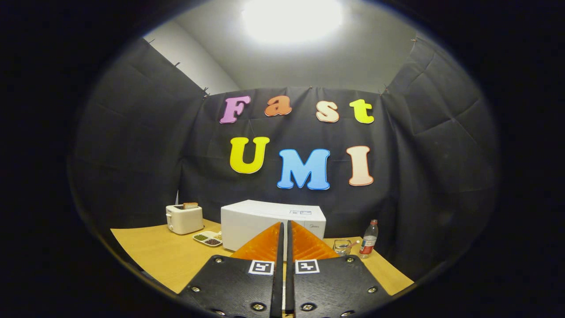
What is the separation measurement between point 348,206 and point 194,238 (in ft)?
2.832

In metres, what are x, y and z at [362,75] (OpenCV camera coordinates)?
(1.312, -1.784, 1.789)

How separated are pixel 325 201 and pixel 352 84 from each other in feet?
8.193

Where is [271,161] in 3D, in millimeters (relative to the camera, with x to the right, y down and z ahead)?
(-107, -26, 987)

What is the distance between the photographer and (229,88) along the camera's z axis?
90.26 inches

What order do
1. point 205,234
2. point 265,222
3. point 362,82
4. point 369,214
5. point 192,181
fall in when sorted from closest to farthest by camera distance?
point 265,222
point 205,234
point 369,214
point 192,181
point 362,82

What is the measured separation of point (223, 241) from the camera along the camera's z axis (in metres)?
0.477

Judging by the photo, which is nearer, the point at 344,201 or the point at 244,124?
the point at 344,201

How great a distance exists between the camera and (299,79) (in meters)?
2.244

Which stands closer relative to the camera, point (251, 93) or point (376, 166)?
point (376, 166)

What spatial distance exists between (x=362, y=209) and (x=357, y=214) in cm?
4.8

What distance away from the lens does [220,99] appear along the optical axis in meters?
1.194

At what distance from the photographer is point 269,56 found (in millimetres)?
1774

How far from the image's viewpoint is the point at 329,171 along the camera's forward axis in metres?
0.890

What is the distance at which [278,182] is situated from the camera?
0.937m

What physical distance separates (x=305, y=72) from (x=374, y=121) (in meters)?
1.893

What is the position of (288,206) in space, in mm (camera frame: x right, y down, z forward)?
(8, 226, 658)

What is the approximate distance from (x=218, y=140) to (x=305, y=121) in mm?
717

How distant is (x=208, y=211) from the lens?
2.988ft

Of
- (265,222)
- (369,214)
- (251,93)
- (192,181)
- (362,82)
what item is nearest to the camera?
(265,222)

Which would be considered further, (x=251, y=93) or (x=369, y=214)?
(x=251, y=93)

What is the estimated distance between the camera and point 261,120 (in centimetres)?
109.9

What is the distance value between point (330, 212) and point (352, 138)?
583mm
